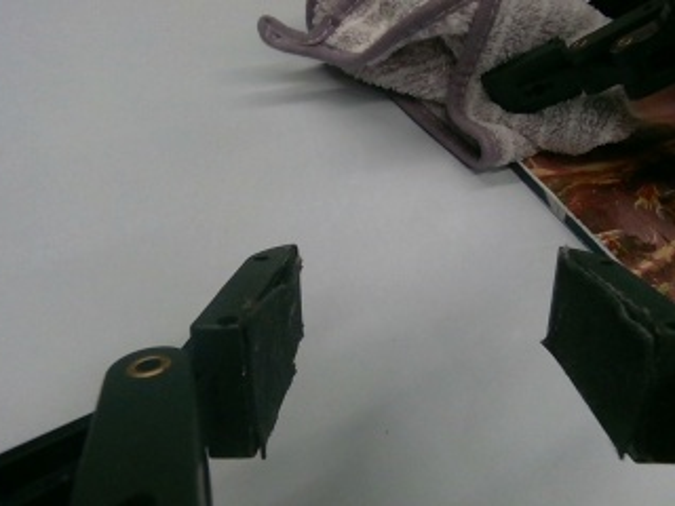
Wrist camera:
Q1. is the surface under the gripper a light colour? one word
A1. Yes

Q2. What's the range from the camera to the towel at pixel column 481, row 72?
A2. 194 mm

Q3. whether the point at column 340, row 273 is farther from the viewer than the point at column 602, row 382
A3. yes

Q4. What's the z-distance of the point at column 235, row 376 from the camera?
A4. 72 mm

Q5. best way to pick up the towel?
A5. Pinch a raised fold and lift slowly so it doesn't drag what's under it.

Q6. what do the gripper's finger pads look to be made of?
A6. They look like a dark rubbery or foam-like material with worn edges.

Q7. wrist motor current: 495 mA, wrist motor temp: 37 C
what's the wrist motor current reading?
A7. The wrist motor current is 495 mA.

